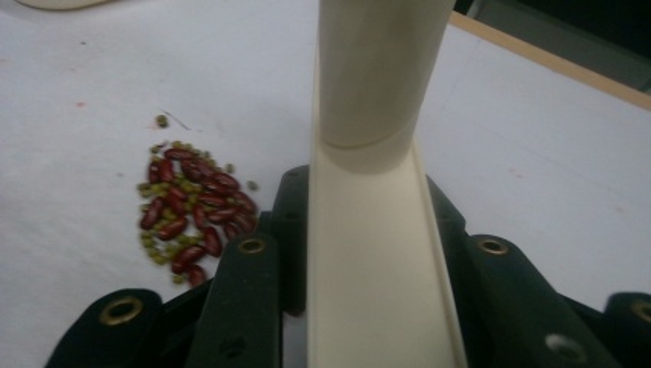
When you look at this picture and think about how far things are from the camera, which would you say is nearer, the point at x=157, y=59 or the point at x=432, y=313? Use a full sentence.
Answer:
In this photo, of the point at x=157, y=59 and the point at x=432, y=313, the one closer to the camera is the point at x=432, y=313.
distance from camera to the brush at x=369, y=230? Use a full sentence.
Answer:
The brush at x=369, y=230 is at a depth of 8.0 cm.
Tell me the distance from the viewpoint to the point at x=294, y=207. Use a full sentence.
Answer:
In this image, the depth of the point at x=294, y=207 is roughly 8.9 cm.
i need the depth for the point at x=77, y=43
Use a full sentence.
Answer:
Along the camera's viewing axis, the point at x=77, y=43 is 22.1 cm out.
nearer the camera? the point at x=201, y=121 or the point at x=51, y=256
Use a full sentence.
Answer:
The point at x=201, y=121 and the point at x=51, y=256 differ in depth, and the closer of them is the point at x=51, y=256.
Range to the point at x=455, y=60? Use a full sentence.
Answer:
The point at x=455, y=60 lies at roughly 30.7 cm from the camera.
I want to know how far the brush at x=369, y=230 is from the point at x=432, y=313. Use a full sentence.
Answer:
The real-world distance between the brush at x=369, y=230 and the point at x=432, y=313 is approximately 2.3 cm.
